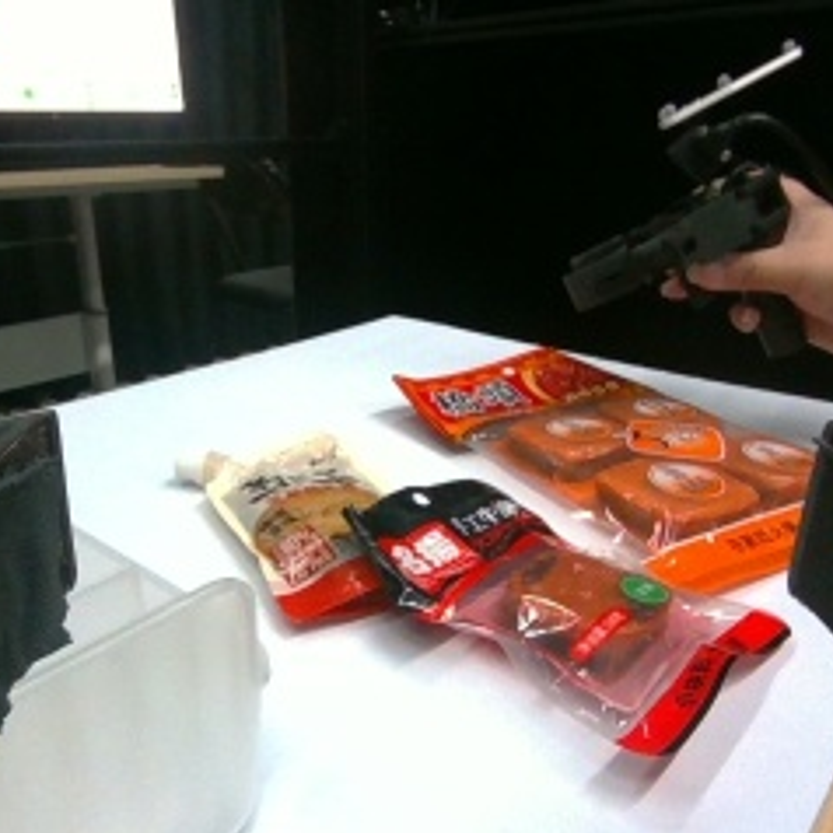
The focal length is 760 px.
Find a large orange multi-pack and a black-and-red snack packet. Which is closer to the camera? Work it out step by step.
Large orange multi-pack: pixel (691, 484), depth ≈ 36.7 cm
Black-and-red snack packet: pixel (621, 642), depth ≈ 25.9 cm
Comparison: 25.9 < 36.7
Closer: black-and-red snack packet
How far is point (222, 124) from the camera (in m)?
2.41
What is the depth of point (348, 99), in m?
1.55
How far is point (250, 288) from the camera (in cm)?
195.2
